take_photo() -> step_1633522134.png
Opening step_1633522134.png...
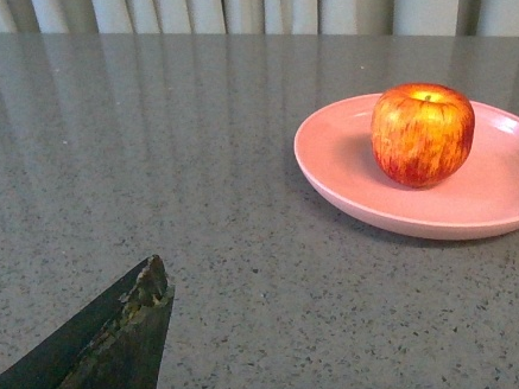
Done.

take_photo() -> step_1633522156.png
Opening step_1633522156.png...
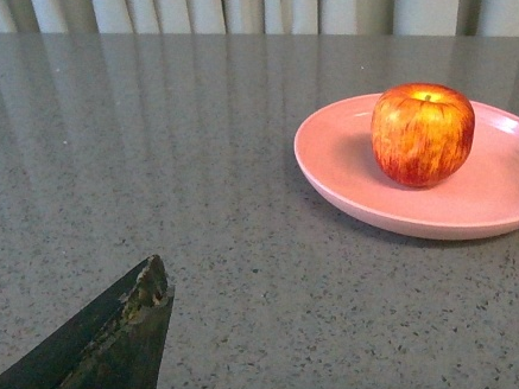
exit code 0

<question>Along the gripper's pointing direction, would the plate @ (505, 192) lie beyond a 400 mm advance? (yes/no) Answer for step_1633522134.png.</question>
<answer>No.</answer>
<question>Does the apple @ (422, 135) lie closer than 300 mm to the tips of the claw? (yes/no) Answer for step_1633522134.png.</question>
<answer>Yes.</answer>
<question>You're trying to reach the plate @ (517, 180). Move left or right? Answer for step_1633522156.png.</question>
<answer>Right, that's it.</answer>
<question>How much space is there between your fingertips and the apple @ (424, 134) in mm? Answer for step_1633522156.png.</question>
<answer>That's about 205 mm.</answer>
